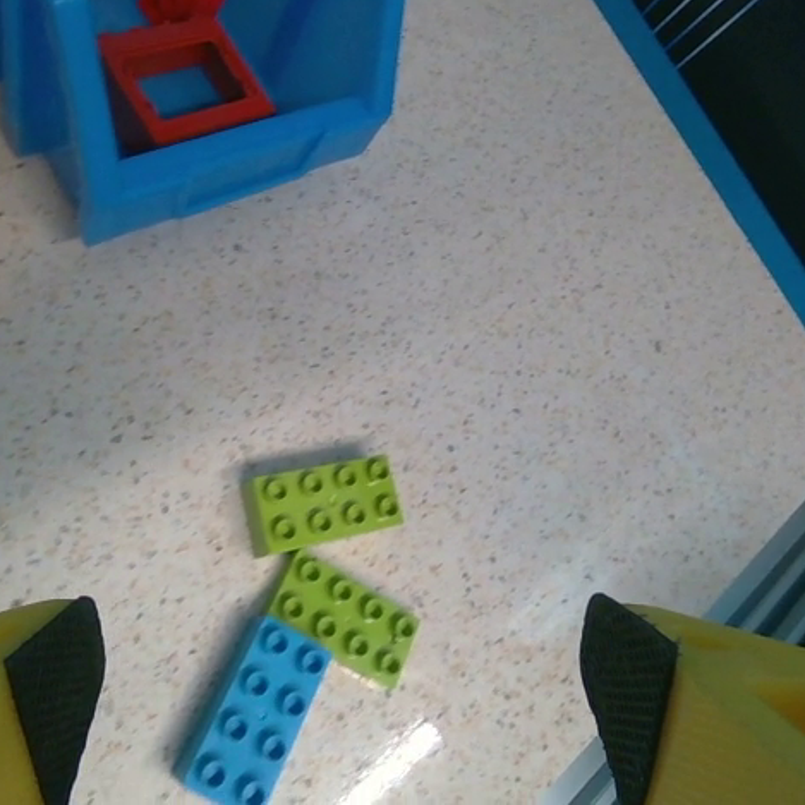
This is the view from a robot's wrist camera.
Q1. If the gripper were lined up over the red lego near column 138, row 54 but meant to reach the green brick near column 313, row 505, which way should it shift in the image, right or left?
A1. Right

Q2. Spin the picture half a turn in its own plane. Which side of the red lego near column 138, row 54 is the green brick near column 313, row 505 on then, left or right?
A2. Left

